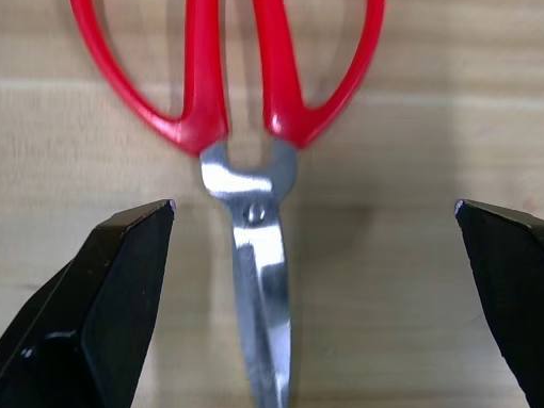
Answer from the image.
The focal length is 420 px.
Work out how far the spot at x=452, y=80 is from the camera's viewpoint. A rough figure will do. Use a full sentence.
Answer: From where the picture was taken, the spot at x=452, y=80 is about 130 mm away.
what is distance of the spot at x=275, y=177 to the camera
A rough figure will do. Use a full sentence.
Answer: The distance from the camera to the spot at x=275, y=177 is 120 mm.
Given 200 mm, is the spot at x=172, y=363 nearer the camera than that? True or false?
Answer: true
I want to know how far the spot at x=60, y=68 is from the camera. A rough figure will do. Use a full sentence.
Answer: The spot at x=60, y=68 has a depth from the camera of 125 mm.
